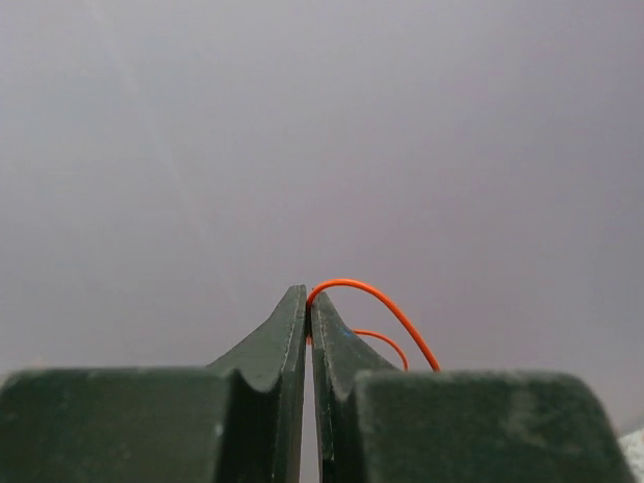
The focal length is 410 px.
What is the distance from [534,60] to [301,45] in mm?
307

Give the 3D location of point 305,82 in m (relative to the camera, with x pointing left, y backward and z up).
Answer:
(0.021, -0.519, 0.201)

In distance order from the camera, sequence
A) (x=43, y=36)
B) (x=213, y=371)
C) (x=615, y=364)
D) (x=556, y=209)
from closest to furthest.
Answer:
1. (x=213, y=371)
2. (x=43, y=36)
3. (x=556, y=209)
4. (x=615, y=364)

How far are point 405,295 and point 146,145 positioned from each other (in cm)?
40.2

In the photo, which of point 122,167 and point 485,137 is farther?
point 485,137

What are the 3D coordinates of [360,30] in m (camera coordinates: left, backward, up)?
(-0.048, -0.514, 0.264)

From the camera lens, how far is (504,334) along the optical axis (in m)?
0.610

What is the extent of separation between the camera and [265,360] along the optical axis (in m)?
0.081

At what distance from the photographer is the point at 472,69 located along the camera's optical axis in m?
0.534

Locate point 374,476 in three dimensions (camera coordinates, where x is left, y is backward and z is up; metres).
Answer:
(-0.004, -0.030, -0.018)

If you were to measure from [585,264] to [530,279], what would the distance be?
87mm

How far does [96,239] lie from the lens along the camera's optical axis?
20.81 inches

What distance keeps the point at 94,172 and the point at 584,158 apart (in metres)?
0.662

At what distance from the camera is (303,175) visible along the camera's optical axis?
539mm

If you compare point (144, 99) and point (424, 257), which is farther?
point (424, 257)

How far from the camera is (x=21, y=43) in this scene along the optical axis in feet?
1.593

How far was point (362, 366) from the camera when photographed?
0.261 ft

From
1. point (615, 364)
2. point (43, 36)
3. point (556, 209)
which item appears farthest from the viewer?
point (615, 364)

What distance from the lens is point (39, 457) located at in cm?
2.9

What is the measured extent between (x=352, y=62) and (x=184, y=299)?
0.381 m

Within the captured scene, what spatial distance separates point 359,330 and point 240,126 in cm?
32.1

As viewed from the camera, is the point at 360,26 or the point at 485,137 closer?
the point at 360,26

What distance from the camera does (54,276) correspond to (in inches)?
20.93
